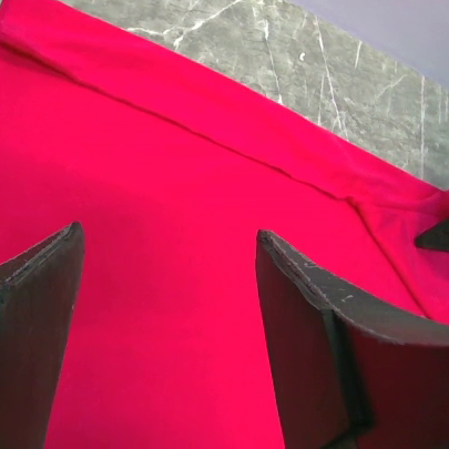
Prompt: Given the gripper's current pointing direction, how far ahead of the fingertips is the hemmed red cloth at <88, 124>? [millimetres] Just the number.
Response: 196

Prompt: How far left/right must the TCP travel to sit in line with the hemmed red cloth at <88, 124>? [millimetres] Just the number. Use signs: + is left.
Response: +81

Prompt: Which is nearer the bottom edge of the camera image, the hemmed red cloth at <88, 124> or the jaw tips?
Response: the jaw tips

